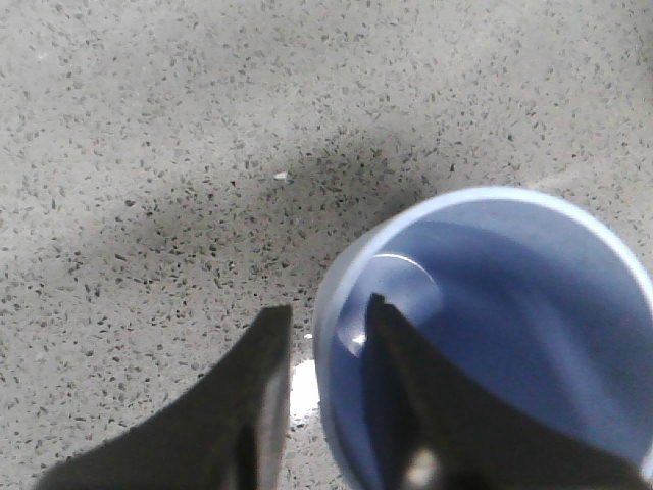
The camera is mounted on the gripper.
Q: how far apart point column 388, row 206 and point column 212, row 104
Report lengths in centimeters.
A: It comes to 8 cm.
Q: Point column 388, row 206 — depth? Report lengths in centimeters.
A: Approximately 21 cm.
Q: Say how far point column 509, row 338 is from point column 371, row 178. Report lengths in centimeters.
A: Somewhere around 8 cm.
Q: Work out how far point column 166, row 260 is from the camera's viewpoint. Report lengths in centimeters.
A: The depth is 20 cm.
